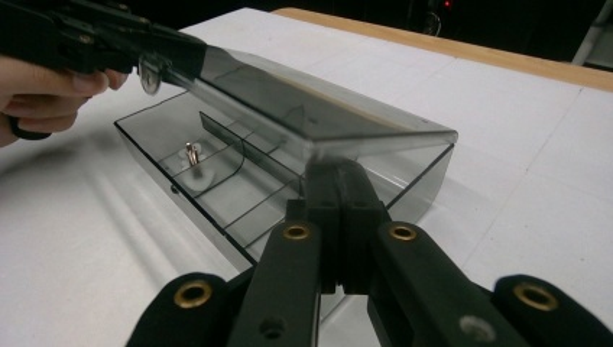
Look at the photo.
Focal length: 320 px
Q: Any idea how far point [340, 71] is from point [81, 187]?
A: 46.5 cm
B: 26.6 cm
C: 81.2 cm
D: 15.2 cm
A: B
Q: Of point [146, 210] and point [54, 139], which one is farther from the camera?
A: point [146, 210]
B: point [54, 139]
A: B
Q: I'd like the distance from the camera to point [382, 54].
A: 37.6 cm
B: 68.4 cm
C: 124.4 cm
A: A
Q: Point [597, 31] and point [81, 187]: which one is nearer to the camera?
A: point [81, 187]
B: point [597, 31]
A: A
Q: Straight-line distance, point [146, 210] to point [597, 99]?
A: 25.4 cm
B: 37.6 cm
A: B
